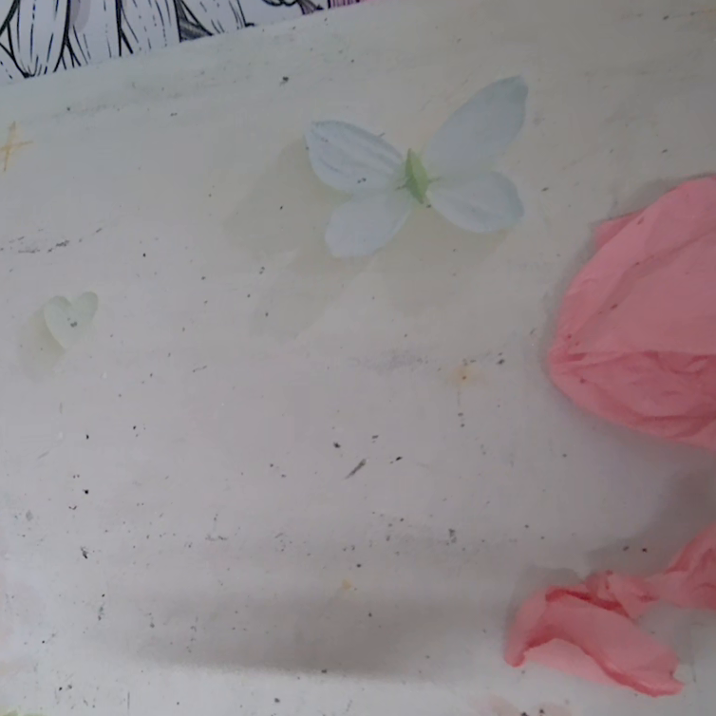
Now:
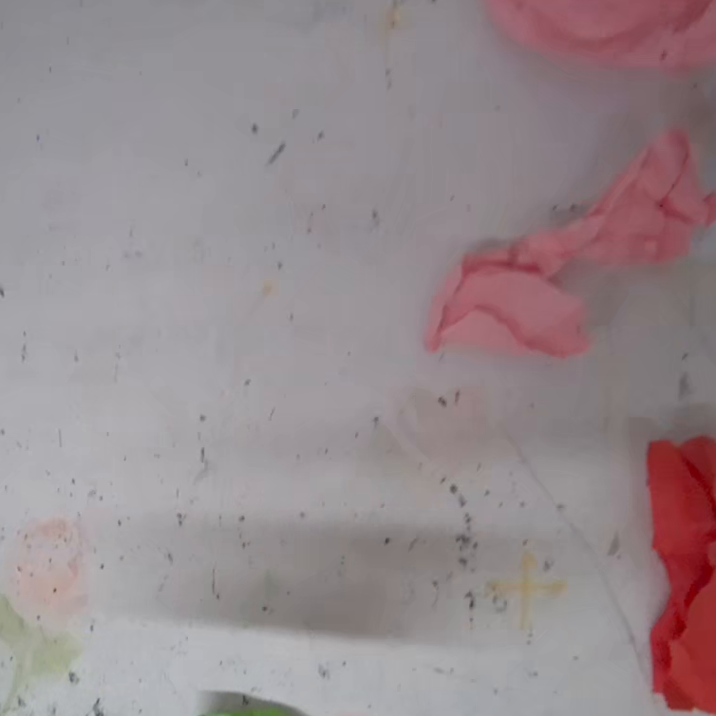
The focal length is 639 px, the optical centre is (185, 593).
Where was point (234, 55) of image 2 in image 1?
[319, 382]
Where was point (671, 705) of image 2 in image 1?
out of view
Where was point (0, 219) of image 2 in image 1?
[91, 489]
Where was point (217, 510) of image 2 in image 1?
out of view
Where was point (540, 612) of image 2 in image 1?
out of view
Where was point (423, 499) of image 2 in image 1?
out of view
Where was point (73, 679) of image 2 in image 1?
out of view
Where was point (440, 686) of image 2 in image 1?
out of view
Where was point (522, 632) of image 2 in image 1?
out of view
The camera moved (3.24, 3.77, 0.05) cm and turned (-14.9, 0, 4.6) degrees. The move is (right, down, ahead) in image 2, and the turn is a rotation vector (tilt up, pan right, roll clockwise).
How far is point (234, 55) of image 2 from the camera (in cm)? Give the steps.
Same point in image 1: (319, 382)
Lens distortion: small, but non-square pixels can throw off triangulation
Depth ≈ 26.5 cm
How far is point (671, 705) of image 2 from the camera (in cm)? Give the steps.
Same point in image 1: out of view, so can't triangulate
Depth ≈ 21.3 cm
